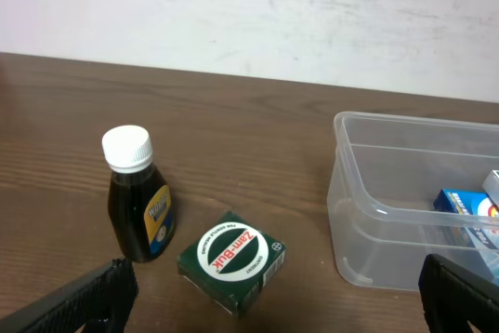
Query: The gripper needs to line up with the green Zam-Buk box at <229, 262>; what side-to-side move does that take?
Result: Left by 31 mm
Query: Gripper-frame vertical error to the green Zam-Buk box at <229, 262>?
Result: Down by 95 mm
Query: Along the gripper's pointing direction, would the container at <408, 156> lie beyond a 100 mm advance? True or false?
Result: True
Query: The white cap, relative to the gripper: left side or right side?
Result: Left
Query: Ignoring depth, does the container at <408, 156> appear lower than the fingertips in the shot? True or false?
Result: False
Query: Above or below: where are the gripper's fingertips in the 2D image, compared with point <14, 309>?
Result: Above
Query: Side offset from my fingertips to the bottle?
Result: Left by 93 mm
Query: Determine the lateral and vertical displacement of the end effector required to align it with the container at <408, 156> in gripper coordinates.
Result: Right by 142 mm, down by 55 mm
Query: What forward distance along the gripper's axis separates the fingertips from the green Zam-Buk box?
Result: ~104 mm
